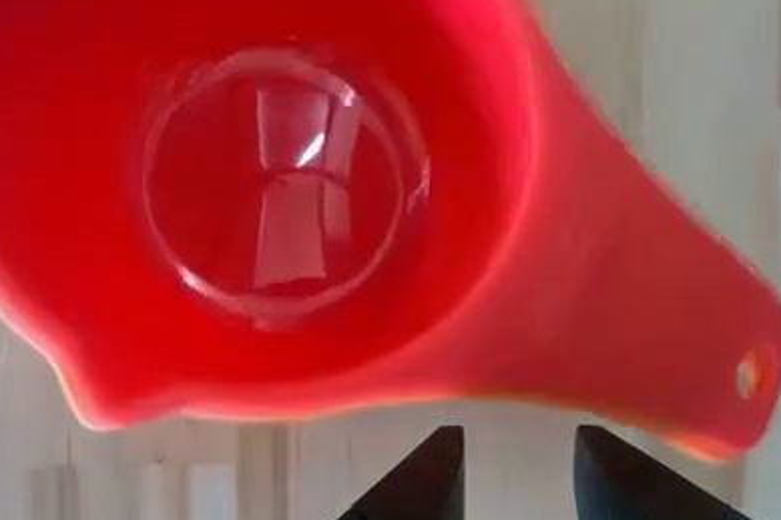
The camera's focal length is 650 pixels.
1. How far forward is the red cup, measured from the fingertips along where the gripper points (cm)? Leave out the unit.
3.1
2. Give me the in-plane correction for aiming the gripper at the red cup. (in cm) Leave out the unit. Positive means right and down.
-4.4, -3.9
